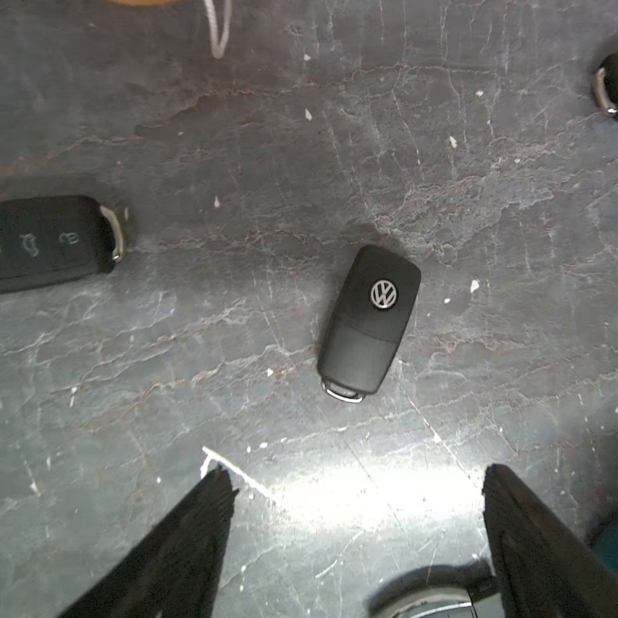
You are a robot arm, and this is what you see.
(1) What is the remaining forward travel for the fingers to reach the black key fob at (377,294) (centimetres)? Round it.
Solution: 8cm
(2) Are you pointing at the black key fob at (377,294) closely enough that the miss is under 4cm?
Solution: Yep
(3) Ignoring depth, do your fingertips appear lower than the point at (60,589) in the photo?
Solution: Nope
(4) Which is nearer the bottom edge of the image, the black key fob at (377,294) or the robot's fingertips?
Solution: The robot's fingertips
